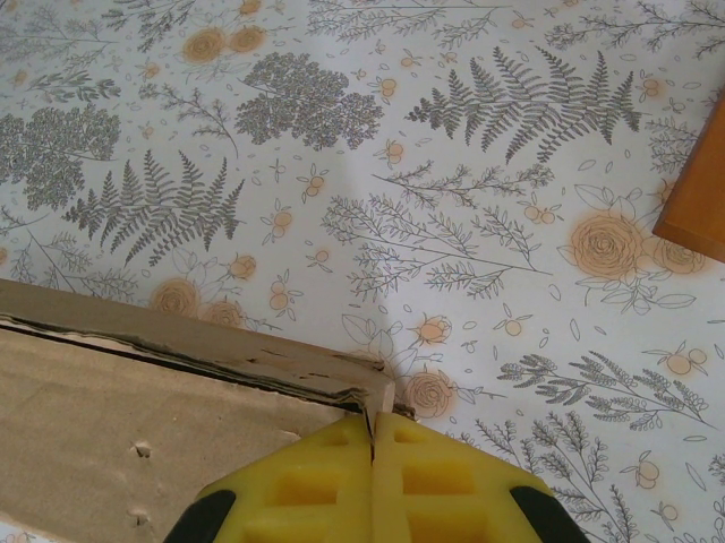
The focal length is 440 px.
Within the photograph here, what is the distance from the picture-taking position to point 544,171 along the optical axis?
11.57 inches

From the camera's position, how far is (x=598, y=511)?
0.748 ft

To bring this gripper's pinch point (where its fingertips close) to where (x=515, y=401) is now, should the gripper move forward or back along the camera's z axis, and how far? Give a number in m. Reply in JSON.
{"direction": "forward", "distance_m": 0.159}

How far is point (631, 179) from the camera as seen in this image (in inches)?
11.07

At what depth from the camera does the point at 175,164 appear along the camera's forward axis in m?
0.354

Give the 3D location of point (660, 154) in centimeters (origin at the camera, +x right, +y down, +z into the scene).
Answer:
(19.1, -7.6, 28.3)

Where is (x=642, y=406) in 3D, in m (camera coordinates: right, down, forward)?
(0.152, 0.074, 0.240)

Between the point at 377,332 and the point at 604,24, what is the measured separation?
0.280 metres

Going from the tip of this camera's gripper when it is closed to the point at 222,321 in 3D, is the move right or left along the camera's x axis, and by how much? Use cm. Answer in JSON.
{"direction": "left", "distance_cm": 9.9}

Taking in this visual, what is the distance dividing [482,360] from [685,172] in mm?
165

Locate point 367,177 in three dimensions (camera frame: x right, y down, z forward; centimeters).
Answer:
(0.1, -6.7, 31.7)

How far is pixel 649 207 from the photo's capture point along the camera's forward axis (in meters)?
0.273

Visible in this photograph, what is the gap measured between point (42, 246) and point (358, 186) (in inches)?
10.30

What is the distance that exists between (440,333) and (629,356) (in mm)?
107

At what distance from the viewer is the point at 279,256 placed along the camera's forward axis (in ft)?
1.018

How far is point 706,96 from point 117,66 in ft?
1.560

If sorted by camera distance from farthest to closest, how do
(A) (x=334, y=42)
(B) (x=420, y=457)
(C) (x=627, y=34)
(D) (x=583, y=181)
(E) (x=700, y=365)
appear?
(A) (x=334, y=42), (C) (x=627, y=34), (D) (x=583, y=181), (E) (x=700, y=365), (B) (x=420, y=457)

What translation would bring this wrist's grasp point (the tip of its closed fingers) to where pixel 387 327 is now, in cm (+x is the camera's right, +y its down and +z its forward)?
(1.3, 0.0, 18.7)

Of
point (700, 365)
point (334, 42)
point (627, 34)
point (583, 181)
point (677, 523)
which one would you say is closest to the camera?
point (677, 523)

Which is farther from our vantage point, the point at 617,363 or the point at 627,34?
the point at 627,34

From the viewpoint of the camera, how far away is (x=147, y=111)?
37.9 cm

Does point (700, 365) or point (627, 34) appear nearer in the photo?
point (700, 365)

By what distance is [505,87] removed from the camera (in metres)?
0.320

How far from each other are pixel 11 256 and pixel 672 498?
48.2cm

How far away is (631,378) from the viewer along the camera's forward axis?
245 millimetres

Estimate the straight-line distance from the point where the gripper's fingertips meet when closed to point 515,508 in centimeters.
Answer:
4.0
